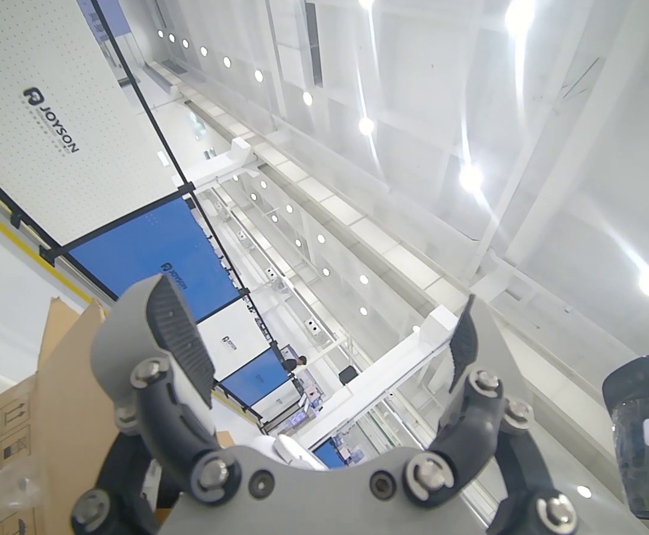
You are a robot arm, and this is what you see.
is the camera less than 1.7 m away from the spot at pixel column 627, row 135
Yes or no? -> no
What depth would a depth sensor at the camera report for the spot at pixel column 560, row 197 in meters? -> 3.68 m
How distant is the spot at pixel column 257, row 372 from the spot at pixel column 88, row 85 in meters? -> 4.02 m
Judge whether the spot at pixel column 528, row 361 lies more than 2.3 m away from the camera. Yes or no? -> yes
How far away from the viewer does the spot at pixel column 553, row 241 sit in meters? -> 4.17 m
